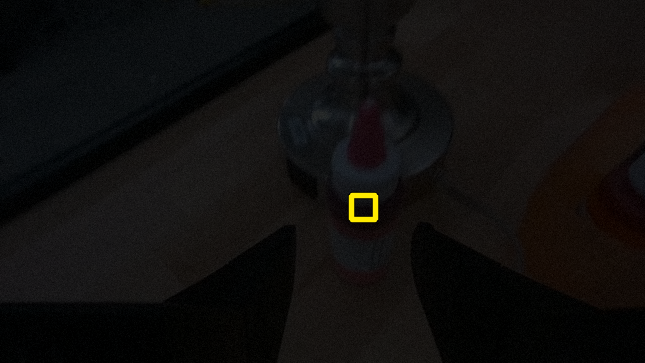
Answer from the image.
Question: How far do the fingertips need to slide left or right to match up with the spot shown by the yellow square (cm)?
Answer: The lateral shift required before the jaws line up with the spot shown by the yellow square is 0.6 centimetres to the right.

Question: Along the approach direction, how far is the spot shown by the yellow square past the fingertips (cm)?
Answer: Along the tool axis, the spot shown by the yellow square sits beyond the tool tip by 3.1 centimetres.

